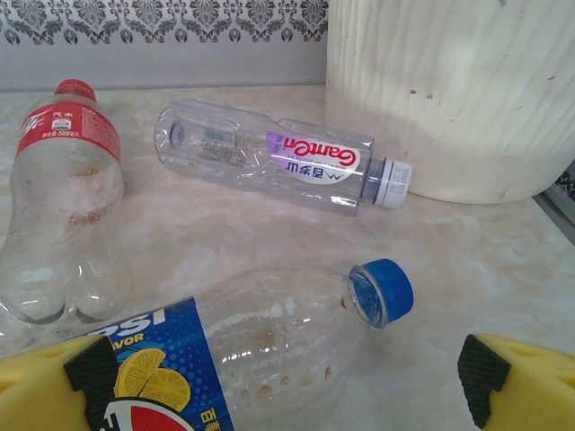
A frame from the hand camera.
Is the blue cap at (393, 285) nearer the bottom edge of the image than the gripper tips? no
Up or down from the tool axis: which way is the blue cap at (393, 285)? down
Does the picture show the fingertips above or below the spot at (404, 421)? above
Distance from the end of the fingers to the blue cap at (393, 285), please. about 8.5 centimeters
